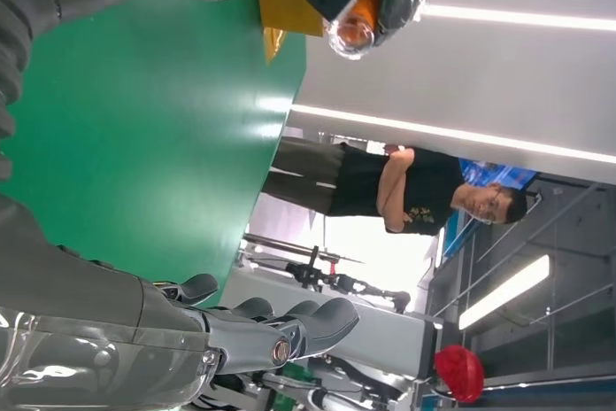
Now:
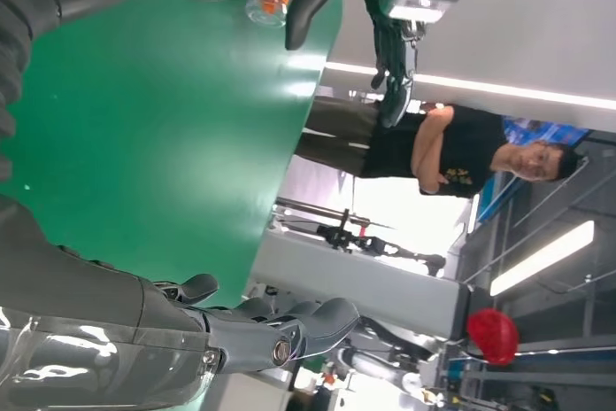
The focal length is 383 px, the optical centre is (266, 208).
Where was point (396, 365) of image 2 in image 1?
[368, 405]
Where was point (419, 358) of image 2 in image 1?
[389, 398]
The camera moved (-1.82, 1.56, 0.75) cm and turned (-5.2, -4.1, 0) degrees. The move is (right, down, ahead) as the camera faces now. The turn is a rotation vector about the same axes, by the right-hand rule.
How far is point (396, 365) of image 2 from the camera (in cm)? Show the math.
Match in image 1: (368, 405)
Lens distortion: small
Corrected for the turn = (368, 405) rotated by (5.2, 4.1, 0) degrees = (393, 367)
Disparity in x = 393 - 396 = -3 px, too small to triangulate
Depth: about 162.5 cm
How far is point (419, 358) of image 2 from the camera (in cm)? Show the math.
Match in image 1: (389, 398)
Lens distortion: small
Corrected for the turn = (389, 398) rotated by (5.2, 4.1, 0) degrees = (414, 361)
Disparity in x = 414 - 419 = -5 px, too small to triangulate
Depth: about 162.4 cm
